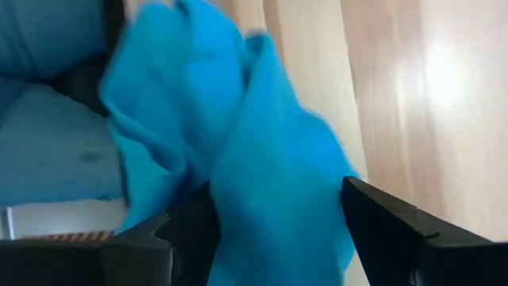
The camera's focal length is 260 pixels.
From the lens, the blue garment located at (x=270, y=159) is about 4 inches away.
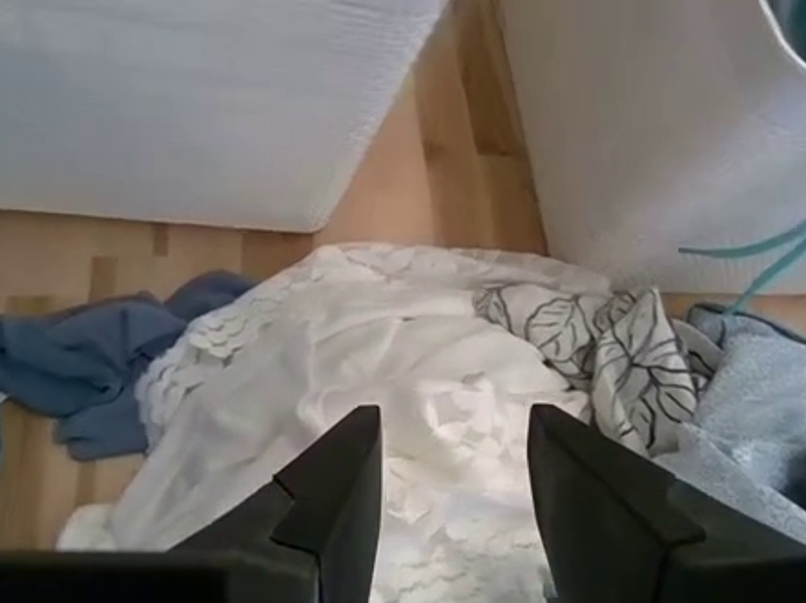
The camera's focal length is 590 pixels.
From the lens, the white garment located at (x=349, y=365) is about 12 inches away.
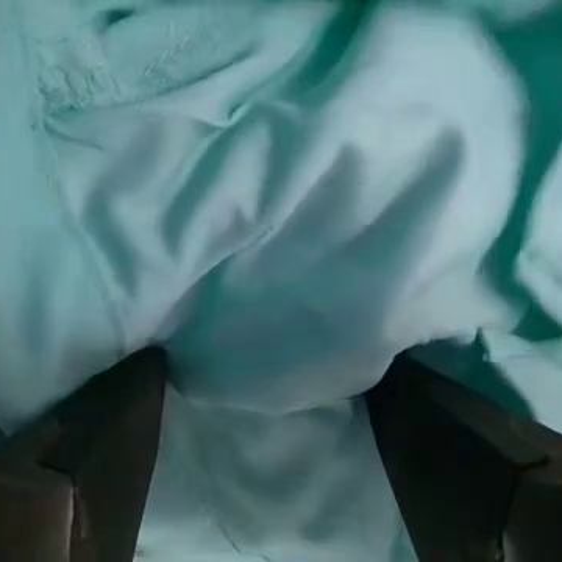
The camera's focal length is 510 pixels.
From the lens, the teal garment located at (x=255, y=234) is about 4 inches away.
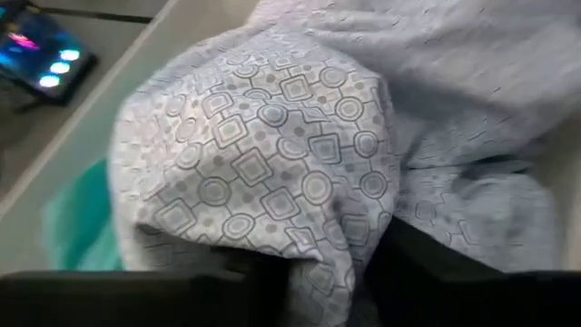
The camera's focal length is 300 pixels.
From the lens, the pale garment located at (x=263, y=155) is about 3 inches away.
